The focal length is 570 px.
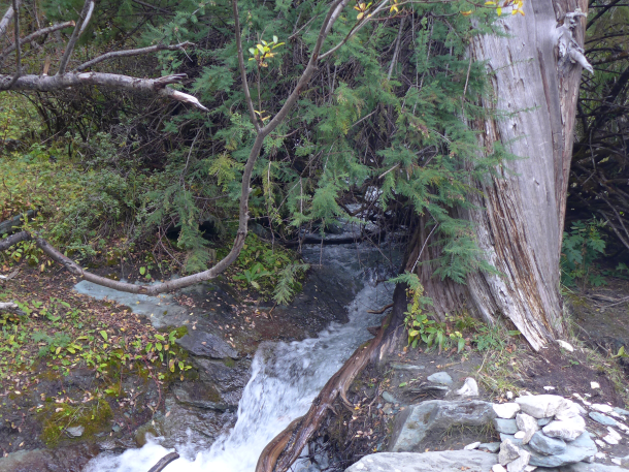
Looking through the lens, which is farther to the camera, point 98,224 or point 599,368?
point 98,224

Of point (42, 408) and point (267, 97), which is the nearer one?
point (42, 408)

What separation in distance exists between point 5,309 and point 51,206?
5.17ft

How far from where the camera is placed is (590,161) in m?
6.68

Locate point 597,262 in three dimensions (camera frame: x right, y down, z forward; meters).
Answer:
(3.11, 0.30, 6.62)

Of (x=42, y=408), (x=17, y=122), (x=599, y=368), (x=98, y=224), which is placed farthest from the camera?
(x=17, y=122)

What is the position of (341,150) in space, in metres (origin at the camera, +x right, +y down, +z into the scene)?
(0.21, -0.69, 4.69)

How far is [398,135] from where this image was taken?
15.5ft

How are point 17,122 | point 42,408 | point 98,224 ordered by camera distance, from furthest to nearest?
1. point 17,122
2. point 98,224
3. point 42,408

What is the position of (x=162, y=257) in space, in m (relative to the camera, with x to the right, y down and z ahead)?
(-1.53, 0.22, 5.62)

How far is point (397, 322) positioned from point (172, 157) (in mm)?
2671

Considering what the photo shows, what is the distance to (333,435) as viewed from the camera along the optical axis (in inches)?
175

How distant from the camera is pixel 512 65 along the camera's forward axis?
198 inches

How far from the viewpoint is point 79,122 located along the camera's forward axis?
23.4 feet

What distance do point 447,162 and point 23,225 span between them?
401cm

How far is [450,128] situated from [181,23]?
242cm

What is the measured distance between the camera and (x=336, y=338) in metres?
5.63

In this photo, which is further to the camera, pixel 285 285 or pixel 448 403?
pixel 285 285

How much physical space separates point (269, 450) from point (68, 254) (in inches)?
108

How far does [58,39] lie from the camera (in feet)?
21.7

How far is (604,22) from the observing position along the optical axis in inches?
267

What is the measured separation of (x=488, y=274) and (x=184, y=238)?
2.74 meters

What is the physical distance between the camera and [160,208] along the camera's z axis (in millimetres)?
5310
